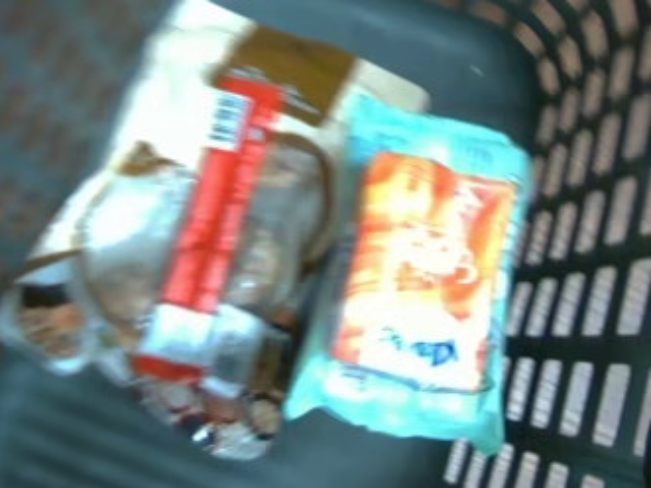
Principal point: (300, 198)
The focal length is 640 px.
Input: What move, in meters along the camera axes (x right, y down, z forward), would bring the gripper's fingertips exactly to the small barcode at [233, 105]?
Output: -0.034, -0.083, 0.242
